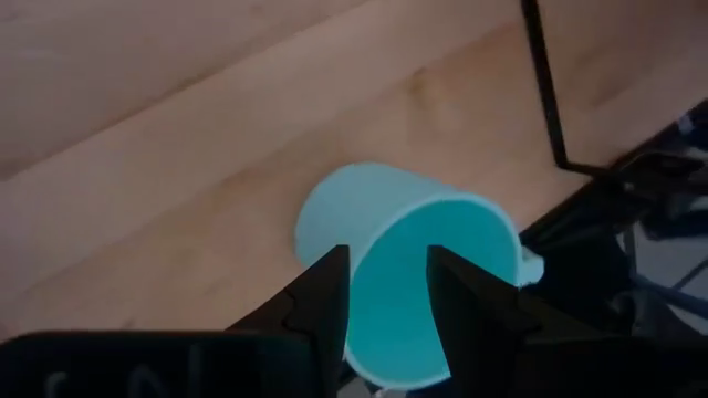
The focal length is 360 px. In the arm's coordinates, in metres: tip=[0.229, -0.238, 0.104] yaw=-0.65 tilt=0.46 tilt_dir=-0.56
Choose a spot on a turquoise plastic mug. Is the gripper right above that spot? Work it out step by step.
Turquoise plastic mug: at (379, 209)
Where the gripper would land: (337, 223)
Gap right in the image ≈ 0.013 m
Gap up in the image ≈ 0.007 m
Image right, in the arm's axes = (cos(yaw), sin(yaw)) = (cos(-0.65), sin(-0.65)) = (0.796, -0.605)
Image up, in the arm's axes = (-sin(yaw), cos(yaw)) = (0.605, 0.796)
Move = gap right * image right + gap up * image up = 0.013 * (0.796, -0.605) + 0.007 * (0.605, 0.796) = (0.015, -0.002) m
New position = tip + move = (0.229, -0.238) + (0.015, -0.002) = (0.244, -0.240) m
Distance to move = sqrt(0.015^2 + (-0.002)^2) = 0.015 m
Lined up (within 0.02 m)? 0.015 < 0.02, so yes
